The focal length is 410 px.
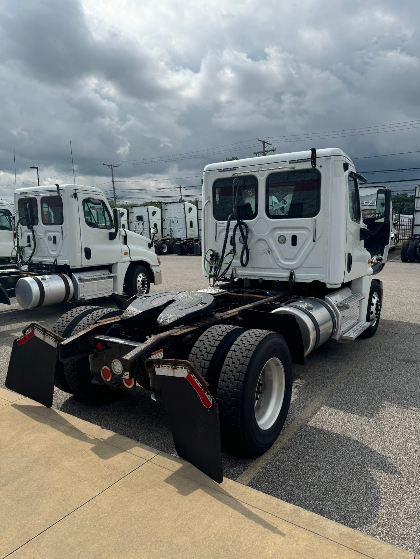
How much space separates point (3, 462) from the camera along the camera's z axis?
314 centimetres

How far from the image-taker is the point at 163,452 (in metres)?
3.31

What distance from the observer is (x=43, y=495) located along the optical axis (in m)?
2.73

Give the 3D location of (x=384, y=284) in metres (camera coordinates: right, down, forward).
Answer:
(5.33, 0.15, 12.48)

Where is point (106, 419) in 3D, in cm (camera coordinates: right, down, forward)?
(-99, 135, 394)

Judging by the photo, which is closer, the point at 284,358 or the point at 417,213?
the point at 284,358

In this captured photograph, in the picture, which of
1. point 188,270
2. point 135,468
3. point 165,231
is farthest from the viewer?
point 165,231

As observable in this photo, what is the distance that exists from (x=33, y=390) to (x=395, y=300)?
28.3ft

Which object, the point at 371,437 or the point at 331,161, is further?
the point at 331,161

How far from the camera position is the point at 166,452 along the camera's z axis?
3.33 m

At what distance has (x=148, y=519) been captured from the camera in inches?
97.3

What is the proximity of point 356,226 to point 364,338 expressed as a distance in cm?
199

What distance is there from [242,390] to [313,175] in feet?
11.1

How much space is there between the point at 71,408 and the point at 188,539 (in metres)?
2.28

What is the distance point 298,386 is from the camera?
4797 mm

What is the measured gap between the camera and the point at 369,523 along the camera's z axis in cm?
251

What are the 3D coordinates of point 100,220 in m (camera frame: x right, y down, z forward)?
(-2.52, -1.37, 9.46)

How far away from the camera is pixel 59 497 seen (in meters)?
2.70

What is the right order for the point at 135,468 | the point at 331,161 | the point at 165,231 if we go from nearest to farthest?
the point at 135,468 < the point at 331,161 < the point at 165,231

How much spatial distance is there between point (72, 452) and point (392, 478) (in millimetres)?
2437

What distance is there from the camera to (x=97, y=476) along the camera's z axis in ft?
9.63

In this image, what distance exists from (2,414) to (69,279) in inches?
201

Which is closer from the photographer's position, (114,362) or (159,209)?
(114,362)
